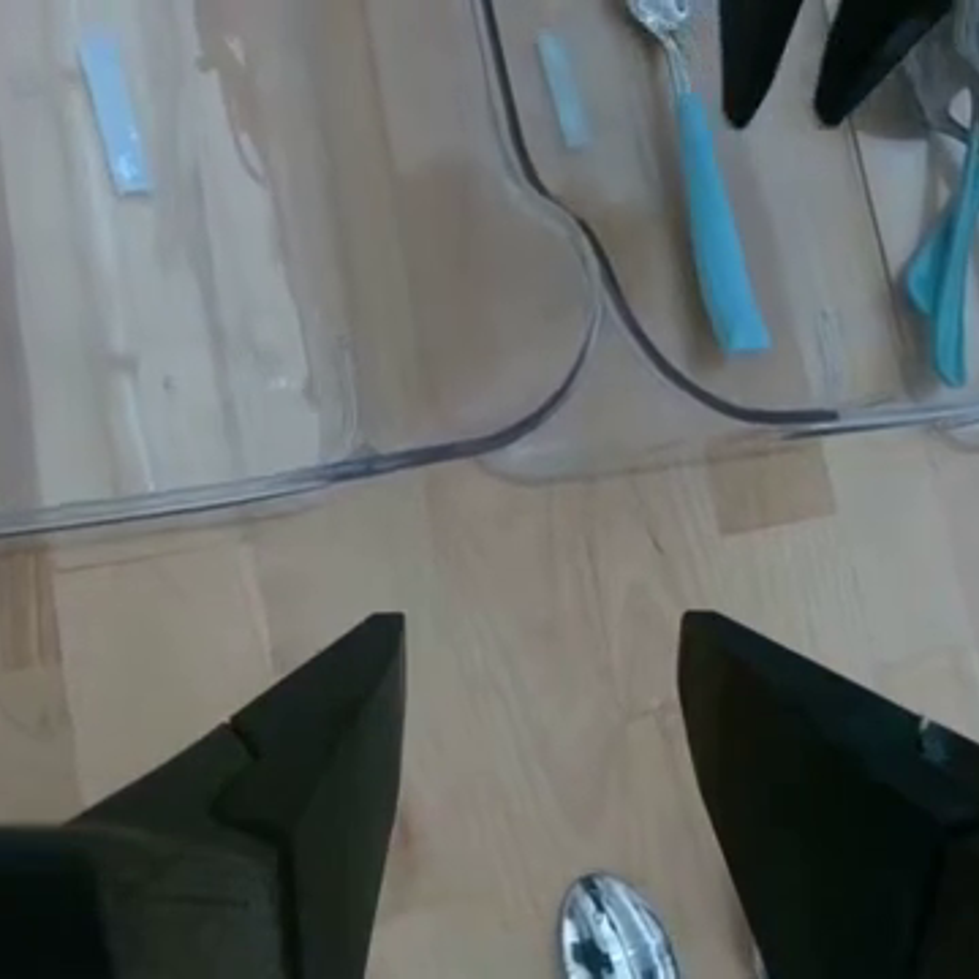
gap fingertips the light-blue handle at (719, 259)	21 cm
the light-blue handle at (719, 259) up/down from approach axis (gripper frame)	3 cm up
